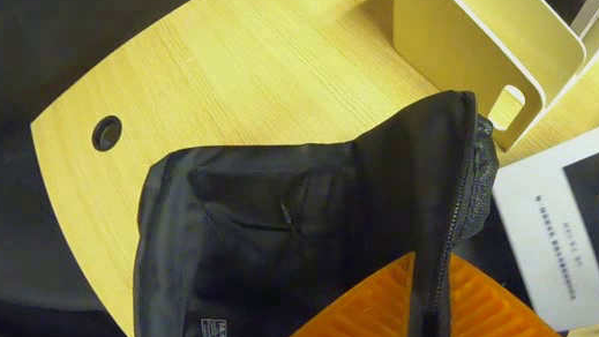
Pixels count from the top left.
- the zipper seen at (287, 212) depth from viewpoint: 13.6 in.
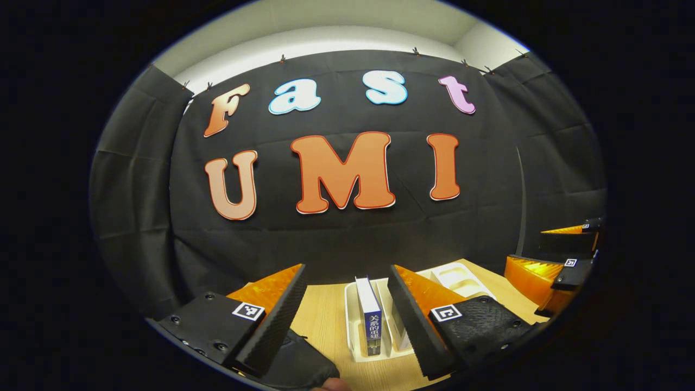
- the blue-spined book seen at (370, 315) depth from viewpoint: 9.0 in.
